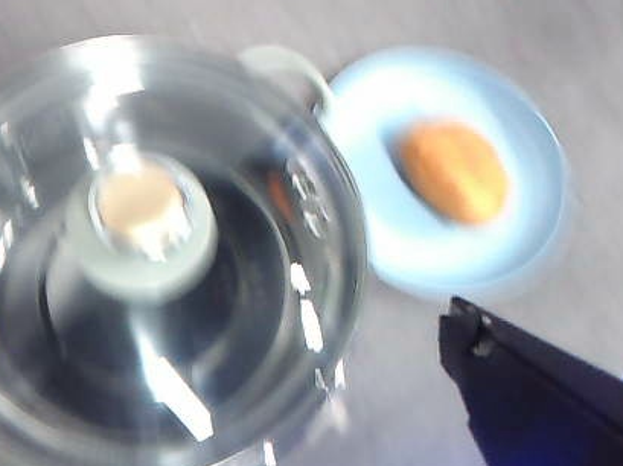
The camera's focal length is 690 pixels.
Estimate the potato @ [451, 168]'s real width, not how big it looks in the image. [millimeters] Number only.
62
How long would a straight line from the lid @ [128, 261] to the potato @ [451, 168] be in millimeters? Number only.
280
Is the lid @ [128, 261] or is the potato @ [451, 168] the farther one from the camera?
potato
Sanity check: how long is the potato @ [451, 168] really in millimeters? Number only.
91
